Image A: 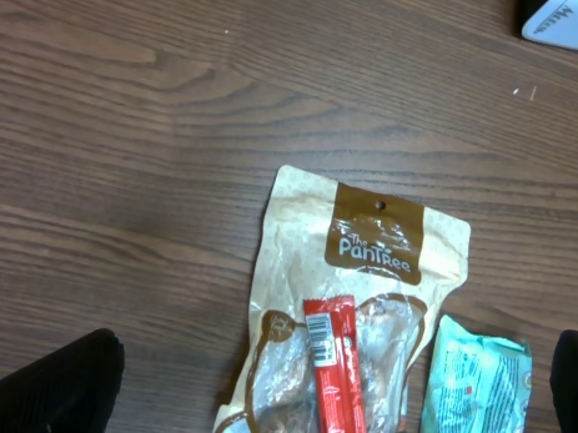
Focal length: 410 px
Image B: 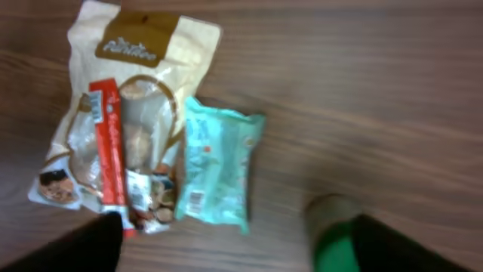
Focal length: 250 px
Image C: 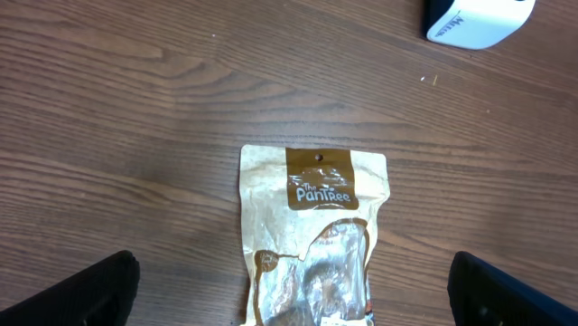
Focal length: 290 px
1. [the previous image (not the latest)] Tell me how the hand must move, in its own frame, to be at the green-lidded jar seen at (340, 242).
7.0cm to the right, 6.6cm down, 5.1cm forward.
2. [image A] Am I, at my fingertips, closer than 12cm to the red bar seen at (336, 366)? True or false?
False.
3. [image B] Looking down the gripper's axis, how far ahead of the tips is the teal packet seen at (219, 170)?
~12.6cm.
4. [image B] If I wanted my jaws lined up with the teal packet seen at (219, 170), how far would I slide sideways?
2.0cm to the left.
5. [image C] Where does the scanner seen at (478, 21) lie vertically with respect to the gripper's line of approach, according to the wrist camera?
7.2cm up.
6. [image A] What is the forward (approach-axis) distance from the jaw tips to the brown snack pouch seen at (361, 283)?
~14.9cm.
